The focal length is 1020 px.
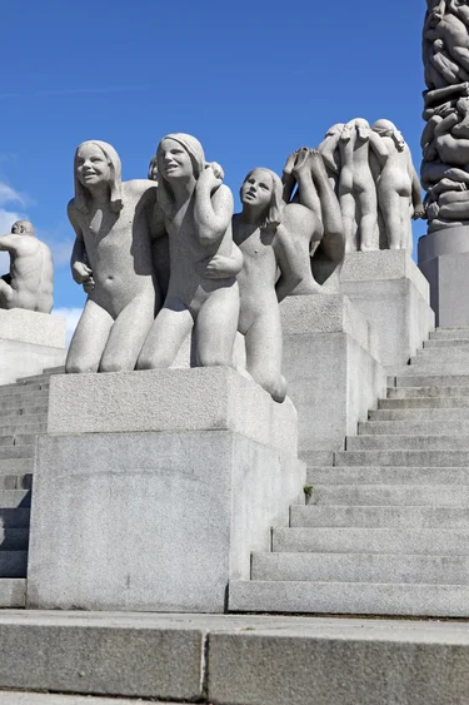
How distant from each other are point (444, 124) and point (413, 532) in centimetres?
1298

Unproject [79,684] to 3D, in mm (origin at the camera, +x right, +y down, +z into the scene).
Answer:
(-658, 1405, 4313)

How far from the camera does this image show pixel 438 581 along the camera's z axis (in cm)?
627

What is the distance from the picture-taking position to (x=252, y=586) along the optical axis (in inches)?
246

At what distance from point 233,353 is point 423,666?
12.5 ft

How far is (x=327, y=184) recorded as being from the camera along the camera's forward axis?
10.3 metres

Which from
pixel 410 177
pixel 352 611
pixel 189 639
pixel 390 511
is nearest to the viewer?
pixel 189 639

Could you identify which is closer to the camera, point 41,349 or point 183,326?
point 183,326

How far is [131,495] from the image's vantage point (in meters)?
6.56

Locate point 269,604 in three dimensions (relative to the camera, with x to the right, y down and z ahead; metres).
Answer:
(0.22, 1.55, 6.25)

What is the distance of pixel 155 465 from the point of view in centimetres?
656

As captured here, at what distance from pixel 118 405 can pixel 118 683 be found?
110 inches

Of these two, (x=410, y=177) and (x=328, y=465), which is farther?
(x=410, y=177)

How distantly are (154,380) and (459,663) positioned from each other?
3479 millimetres

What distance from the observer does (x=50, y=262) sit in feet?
53.3

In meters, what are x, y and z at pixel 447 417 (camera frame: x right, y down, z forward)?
(1.98, 0.60, 9.45)

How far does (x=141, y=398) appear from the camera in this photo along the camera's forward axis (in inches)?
266

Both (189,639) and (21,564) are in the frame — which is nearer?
(189,639)

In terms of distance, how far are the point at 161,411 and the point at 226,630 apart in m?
2.65

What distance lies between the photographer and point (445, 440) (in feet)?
28.3

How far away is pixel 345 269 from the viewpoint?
41.1ft

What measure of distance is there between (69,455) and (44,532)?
0.53 meters

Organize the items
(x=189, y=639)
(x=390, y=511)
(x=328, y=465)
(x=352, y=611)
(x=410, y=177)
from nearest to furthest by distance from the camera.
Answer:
(x=189, y=639) → (x=352, y=611) → (x=390, y=511) → (x=328, y=465) → (x=410, y=177)
